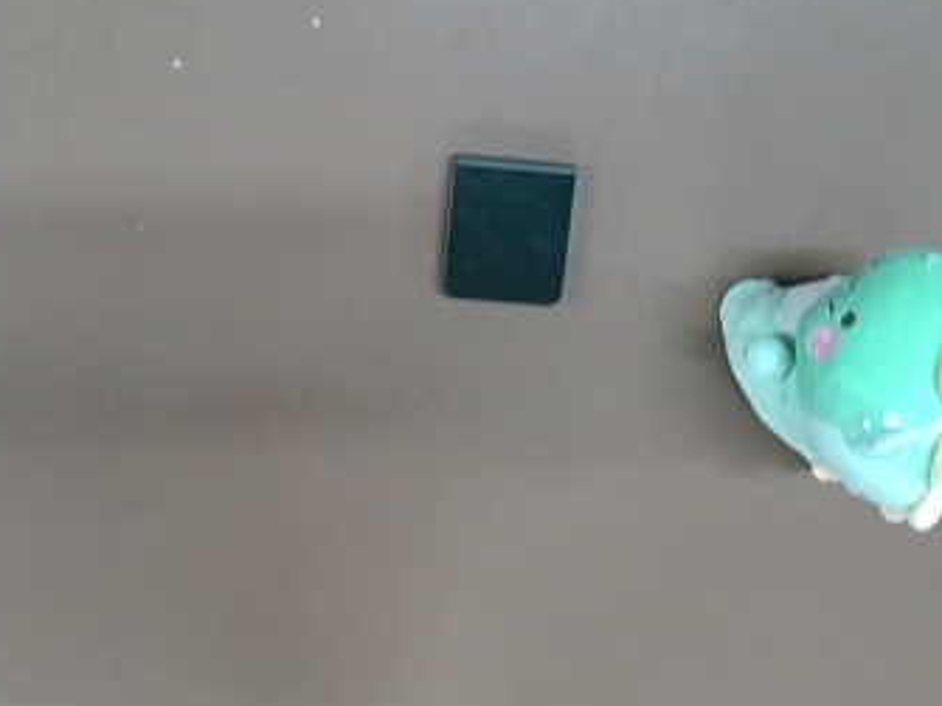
Prompt: The small black phone: which way does the green plush toy have to move to get there, right or left?
Response: left

Prompt: With an aperture of 3 cm, is the gripper too narrow for the small black phone? (yes/no)
Response: Yes.

Prompt: In the image, to move the green plush toy to the small black phone, is the direction down or up?
Response: up

